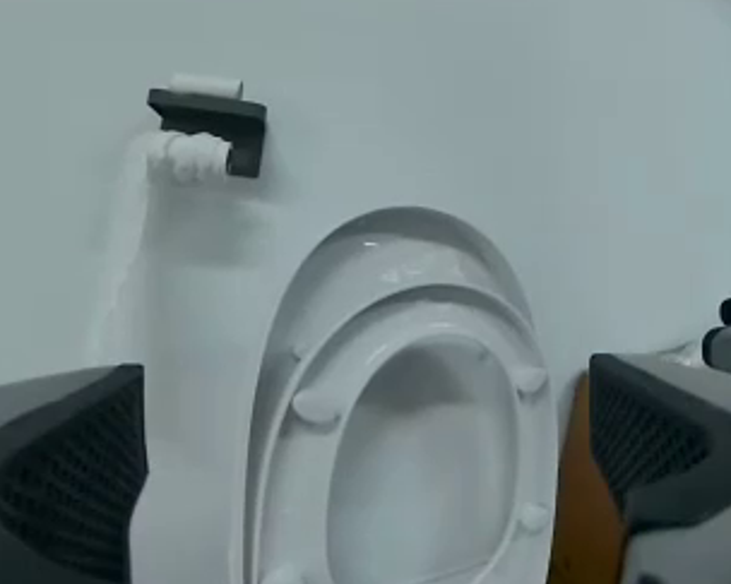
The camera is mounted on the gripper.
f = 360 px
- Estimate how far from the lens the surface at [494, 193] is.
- 65.1 cm.
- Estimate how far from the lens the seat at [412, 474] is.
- 43.4 cm.
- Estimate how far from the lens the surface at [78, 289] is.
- 50.7 cm.
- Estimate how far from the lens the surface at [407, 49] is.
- 55.5 cm.
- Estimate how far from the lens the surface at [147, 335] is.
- 54.8 cm.
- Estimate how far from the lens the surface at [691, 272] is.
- 87.8 cm.
